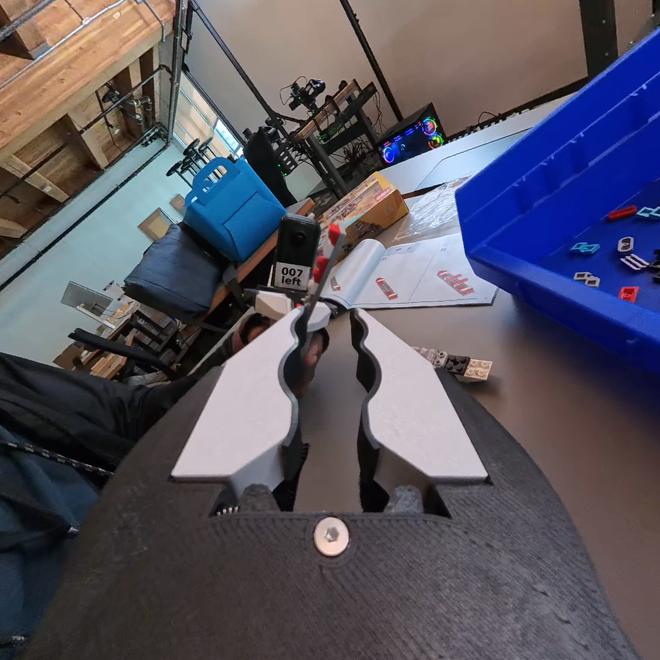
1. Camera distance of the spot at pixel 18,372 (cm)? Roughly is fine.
35
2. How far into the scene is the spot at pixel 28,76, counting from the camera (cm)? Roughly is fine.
341
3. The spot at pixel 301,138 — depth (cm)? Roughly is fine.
255
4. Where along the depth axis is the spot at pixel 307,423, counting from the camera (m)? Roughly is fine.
0.32
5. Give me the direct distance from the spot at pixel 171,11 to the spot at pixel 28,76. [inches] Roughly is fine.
76
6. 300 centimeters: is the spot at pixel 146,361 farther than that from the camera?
no
